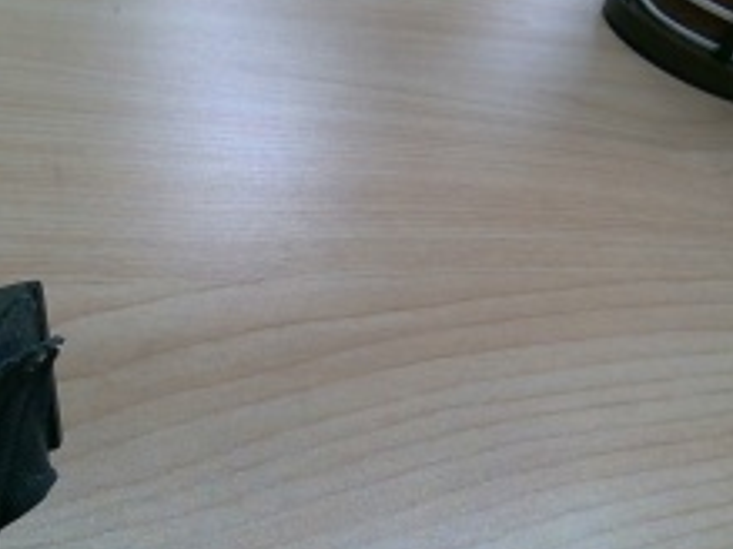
> Does pixel (282, 249) or pixel (727, 82) sit farther from the camera?
Pixel (727, 82).
> does pixel (269, 192) sit further than 90 mm away from the lens
Yes or no?
Yes.
> From the camera's viewpoint, is pixel (500, 282) closer in than pixel (145, 463)? Yes or no?
No.
> In this picture, how far from the camera is pixel (483, 289)?
185 mm.
